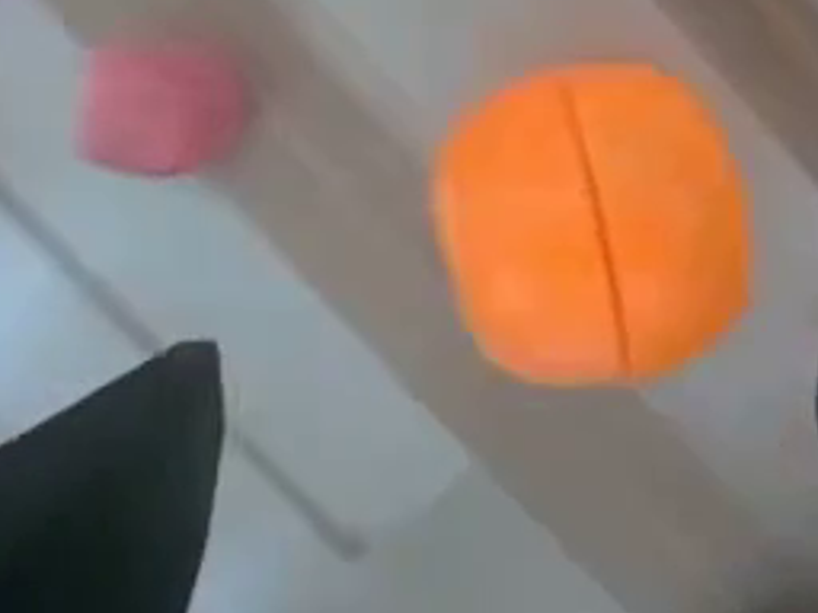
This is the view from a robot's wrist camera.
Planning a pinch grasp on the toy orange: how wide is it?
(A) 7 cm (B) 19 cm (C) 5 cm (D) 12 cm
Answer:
C
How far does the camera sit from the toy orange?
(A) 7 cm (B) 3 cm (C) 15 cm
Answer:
C
